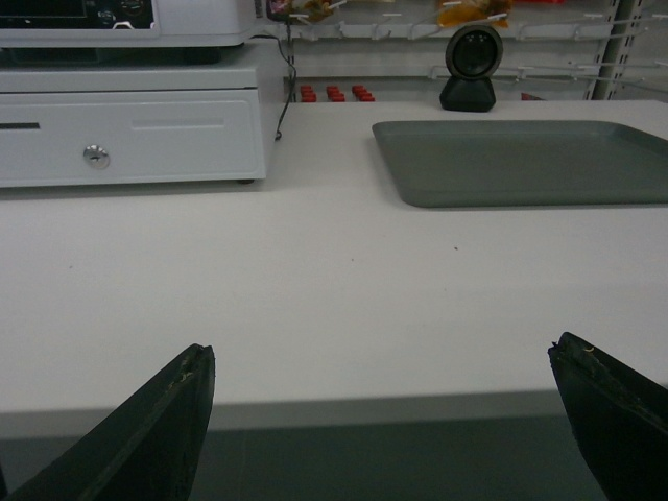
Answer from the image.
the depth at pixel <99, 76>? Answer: ~337 millimeters
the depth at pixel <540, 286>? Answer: ~276 millimeters
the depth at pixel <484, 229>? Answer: ~348 millimeters
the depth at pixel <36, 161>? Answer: ~361 millimeters
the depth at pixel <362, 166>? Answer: ~489 millimeters
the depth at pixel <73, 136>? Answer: ~354 millimeters
